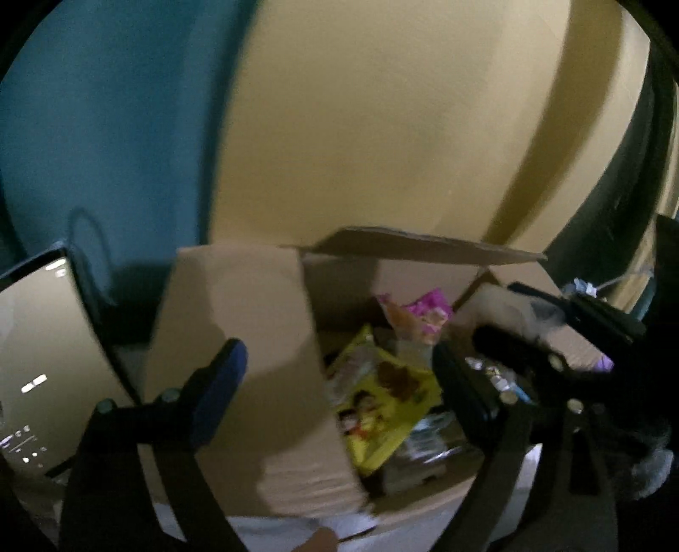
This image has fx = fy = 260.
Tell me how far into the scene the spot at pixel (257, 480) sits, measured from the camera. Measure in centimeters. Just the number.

9.2

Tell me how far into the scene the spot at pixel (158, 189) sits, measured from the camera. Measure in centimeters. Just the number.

17.5

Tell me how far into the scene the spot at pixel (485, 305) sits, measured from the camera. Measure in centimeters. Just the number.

15.3

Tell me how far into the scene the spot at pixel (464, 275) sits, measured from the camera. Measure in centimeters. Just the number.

34.0

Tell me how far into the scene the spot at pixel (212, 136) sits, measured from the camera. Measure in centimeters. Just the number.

17.3

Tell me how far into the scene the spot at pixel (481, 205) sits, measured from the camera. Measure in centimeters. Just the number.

29.1

